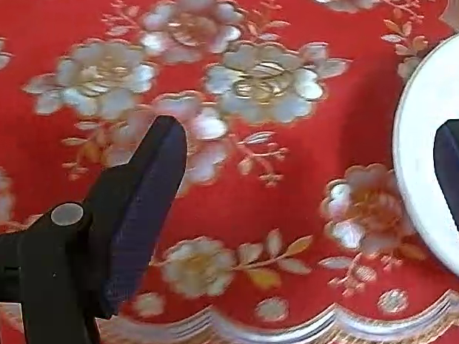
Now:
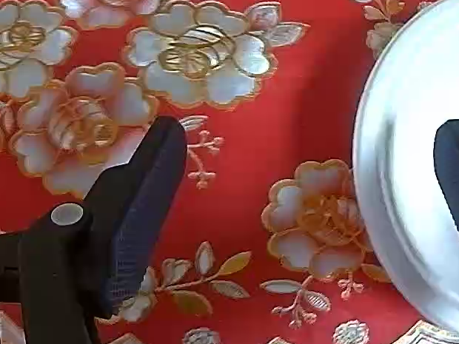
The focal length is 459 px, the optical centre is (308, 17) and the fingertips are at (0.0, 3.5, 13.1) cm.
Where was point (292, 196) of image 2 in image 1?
[343, 192]
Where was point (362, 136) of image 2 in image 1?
[398, 146]
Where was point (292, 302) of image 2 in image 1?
[344, 275]
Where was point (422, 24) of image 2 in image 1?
[439, 54]
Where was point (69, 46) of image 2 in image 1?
[153, 77]
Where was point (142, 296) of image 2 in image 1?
[224, 274]
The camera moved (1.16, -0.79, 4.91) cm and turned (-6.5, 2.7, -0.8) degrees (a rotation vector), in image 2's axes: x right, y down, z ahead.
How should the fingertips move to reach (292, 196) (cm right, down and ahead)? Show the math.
In image 1: (343, 192)
Lens distortion: noticeable, but triangulation still works here
Without the rotation = (343, 192) rotated by (6.5, -2.7, 0.8) degrees = (318, 135)
Disparity in y = 135 − 196 = -61 px
Pixels from centre = 135 − 17 = 118 px
Depth = (focal length × move down − pixels from centre × move ahead) ÷ disparity = (459 × (-0.79) − 118 × 4.91) ÷ (-61) = (-362.61 − 579.38) ÷ (-61) = -941.99 ÷ (-61) = 15.4 cm
Right of the camera ≈ -0.5 cm
Down from the camera ≈ 6.4 cm
From the fingertips = (right, down, depth) − fingertips = (-0.5, 6.4, 15.4) − (0.0, 3.5, 13.1) = (-0.5, 2.9, 2.3) cm
Would closing now pinch that exact spot? no
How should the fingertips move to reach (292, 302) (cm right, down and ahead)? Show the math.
In image 1: (344, 275)
Lens distortion: noticeable, but triangulation still works here
Without the rotation = (344, 275) rotated by (6.5, -2.7, 0.8) degrees = (318, 210)
Disparity in y = 210 − 302 = -92 px
Pixels from centre = 210 − 17 = 193 px
Depth = (focal length × move down − pixels from centre × move ahead) ÷ disparity = (459 × (-0.79) − 193 × 4.91) ÷ (-92) = (-362.61 − 947.63) ÷ (-92) = -1310.24 ÷ (-92) = 14.2 cm
Right of the camera ≈ -0.6 cm
Down from the camera ≈ 10.3 cm
From the fingertips = (right, down, depth) − fingertips = (-0.6, 10.3, 14.2) − (0.0, 3.5, 13.1) = (-0.6, 6.8, 1.1) cm
Would closing now pinch that exact spot? no
